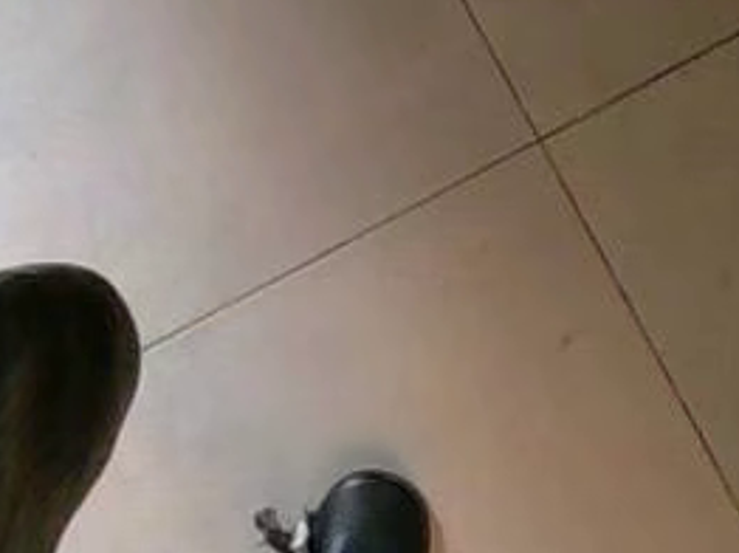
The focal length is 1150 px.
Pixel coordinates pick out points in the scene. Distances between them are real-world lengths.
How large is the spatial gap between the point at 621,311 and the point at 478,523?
0.145m

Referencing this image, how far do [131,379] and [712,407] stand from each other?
58.0 centimetres

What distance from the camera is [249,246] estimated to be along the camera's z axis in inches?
26.30

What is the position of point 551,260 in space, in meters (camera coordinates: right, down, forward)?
(0.104, -0.009, 0.650)

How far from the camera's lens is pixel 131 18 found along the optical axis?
67.4 centimetres

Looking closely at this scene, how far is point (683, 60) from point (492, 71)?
0.357ft

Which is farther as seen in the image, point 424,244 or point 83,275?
point 424,244

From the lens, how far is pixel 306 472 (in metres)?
0.663

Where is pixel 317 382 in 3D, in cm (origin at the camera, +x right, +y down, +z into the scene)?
(-3.0, 6.1, 66.4)

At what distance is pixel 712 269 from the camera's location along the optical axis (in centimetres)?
64.1

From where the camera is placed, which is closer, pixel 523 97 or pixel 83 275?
pixel 83 275

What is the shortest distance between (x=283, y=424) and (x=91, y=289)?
0.572m

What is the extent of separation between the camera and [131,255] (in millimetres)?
676

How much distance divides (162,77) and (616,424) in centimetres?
33.1

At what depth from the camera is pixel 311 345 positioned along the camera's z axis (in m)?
0.664

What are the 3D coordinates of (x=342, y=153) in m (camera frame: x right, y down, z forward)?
(-0.015, -0.071, 0.662)

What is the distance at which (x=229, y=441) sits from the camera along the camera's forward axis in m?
0.668

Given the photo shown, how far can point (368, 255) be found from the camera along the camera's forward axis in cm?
66.1

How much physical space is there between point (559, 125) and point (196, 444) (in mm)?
279

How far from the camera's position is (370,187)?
0.660 metres
